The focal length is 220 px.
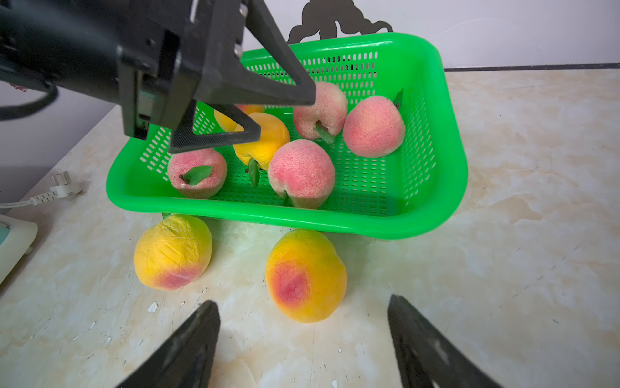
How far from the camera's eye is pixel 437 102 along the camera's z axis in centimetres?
21.4

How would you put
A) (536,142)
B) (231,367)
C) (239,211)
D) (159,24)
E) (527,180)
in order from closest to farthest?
(159,24) < (239,211) < (231,367) < (527,180) < (536,142)

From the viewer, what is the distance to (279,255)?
7.68 inches

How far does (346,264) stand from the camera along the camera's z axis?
24.4cm

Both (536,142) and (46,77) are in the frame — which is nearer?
(46,77)

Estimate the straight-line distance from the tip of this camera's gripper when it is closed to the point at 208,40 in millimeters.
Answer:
120

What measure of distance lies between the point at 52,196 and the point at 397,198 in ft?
1.827

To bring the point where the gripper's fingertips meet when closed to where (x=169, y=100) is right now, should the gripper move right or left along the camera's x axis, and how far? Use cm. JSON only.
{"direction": "left", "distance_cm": 7.1}

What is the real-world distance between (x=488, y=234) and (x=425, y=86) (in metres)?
0.162

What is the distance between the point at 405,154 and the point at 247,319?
0.850 feet

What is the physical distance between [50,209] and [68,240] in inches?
4.29

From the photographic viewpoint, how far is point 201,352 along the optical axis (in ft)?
0.255

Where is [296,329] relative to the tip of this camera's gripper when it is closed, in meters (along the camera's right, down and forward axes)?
(-0.007, 0.084, 0.127)

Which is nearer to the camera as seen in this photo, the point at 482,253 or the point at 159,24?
the point at 159,24

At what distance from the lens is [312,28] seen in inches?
16.68

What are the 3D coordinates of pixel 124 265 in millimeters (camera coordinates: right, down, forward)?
(-251, 102, 306)

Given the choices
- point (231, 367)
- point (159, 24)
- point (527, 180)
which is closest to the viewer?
point (159, 24)

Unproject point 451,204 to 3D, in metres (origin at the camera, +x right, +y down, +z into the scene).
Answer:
(0.110, 0.011, 0.160)

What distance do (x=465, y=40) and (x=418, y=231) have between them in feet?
1.247

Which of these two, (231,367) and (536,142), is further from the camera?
(536,142)

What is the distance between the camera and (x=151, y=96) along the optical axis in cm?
11.2

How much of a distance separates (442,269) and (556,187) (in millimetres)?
157

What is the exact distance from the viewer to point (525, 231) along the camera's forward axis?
222 mm

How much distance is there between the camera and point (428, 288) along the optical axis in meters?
0.215

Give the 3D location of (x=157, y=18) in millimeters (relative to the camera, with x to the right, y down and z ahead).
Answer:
(-64, -70, 96)

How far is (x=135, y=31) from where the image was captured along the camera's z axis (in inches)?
3.60

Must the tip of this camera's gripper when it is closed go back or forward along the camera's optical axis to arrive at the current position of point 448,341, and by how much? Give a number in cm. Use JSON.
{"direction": "back", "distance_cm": 2.6}
